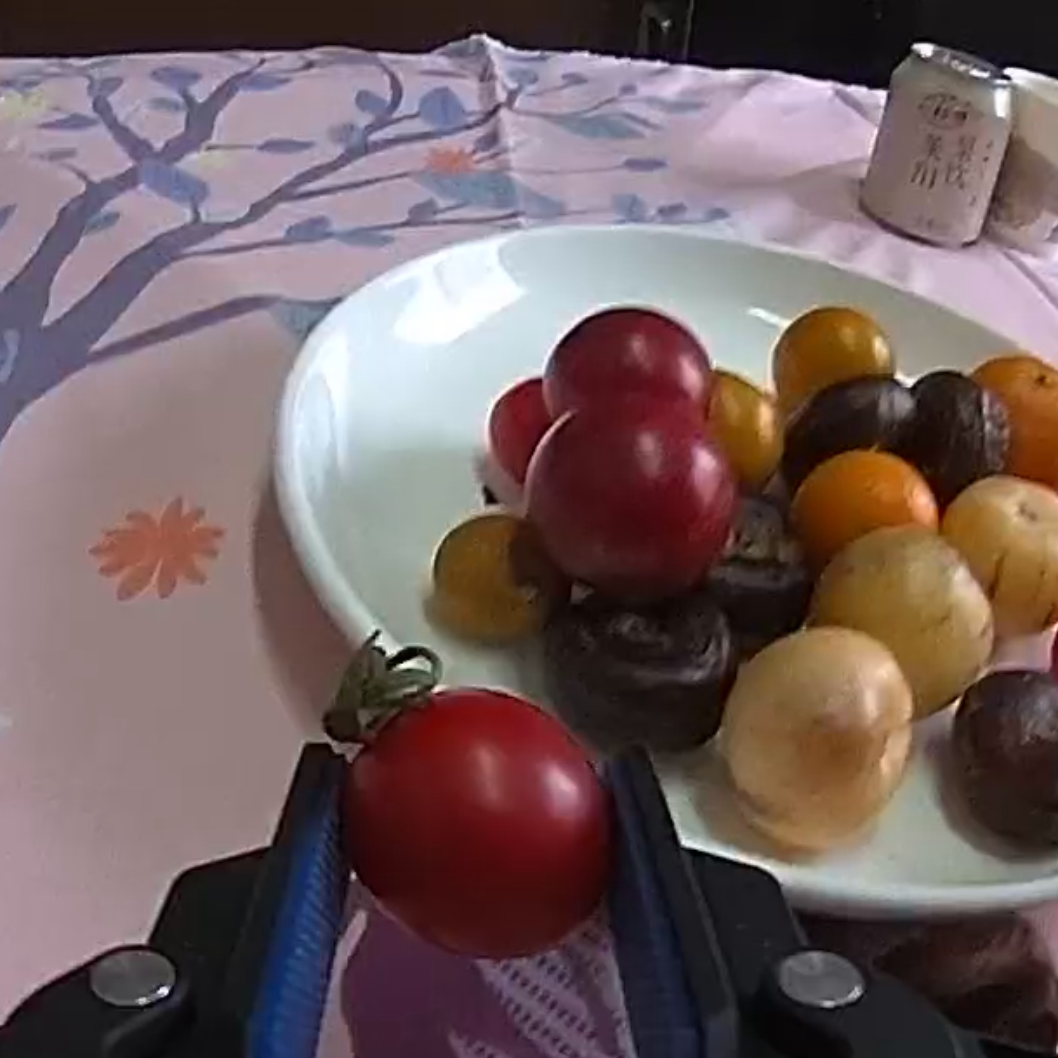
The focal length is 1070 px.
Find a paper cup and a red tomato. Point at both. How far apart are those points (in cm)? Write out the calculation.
Paper cup: at (1055, 155), depth ~ 45.6 cm
Red tomato: at (480, 820), depth ~ 10.5 cm
Gap across the image ~ 35.9 cm
Depth gap = 45.6 - 10.5 = 35.1 cm
Total distance = sqrt(gap across the image**2 + depth gap**2) = sqrt(35.9**2 + 35.1**2) = 50.2 cm
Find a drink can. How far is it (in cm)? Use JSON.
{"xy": [937, 145], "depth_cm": 45.5}
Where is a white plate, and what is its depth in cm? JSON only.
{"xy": [367, 431], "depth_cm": 26.7}
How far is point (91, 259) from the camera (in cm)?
36.2
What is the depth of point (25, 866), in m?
0.18
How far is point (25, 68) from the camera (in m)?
0.54
